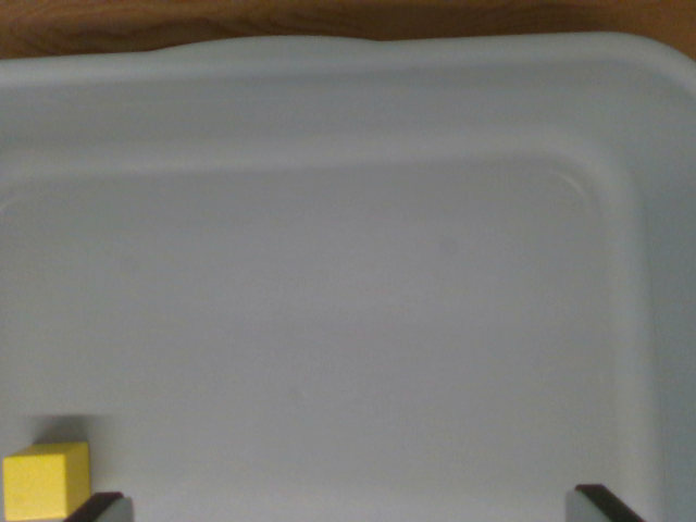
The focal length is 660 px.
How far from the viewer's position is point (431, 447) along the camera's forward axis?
1.675 ft

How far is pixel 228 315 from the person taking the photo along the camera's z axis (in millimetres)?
510

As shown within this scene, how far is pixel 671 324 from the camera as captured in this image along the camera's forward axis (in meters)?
0.509

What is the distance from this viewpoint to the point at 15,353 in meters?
0.505

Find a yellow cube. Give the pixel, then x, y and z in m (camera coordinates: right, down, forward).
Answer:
(46, 480), at (-0.209, 0.144, 0.457)

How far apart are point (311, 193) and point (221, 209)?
71 mm

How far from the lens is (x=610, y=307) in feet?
1.699

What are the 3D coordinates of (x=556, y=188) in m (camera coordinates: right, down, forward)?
(0.158, -0.062, 0.519)

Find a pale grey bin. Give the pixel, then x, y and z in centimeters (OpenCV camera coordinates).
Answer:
(348,120), at (-0.3, -11.3, 50.5)

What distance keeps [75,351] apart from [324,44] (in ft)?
0.961

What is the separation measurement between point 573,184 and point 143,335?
351 millimetres

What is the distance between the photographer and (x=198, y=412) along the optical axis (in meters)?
0.507

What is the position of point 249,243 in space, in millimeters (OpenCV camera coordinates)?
(-80, -20, 512)

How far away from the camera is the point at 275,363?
510 mm

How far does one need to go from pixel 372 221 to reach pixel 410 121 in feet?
0.266

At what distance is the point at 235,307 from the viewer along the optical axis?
0.510 metres
